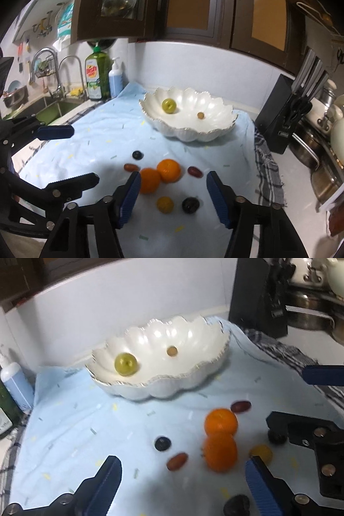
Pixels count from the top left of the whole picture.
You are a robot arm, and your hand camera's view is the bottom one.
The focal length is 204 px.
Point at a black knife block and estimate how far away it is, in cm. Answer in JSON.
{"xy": [261, 293], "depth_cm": 38.6}
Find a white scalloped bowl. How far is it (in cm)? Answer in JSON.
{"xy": [185, 385], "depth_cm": 31.1}
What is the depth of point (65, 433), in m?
0.318
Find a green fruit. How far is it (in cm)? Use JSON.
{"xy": [126, 363], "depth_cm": 39.0}
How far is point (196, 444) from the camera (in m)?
0.263
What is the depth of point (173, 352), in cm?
44.1
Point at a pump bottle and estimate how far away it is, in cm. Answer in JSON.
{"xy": [17, 382], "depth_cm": 35.0}
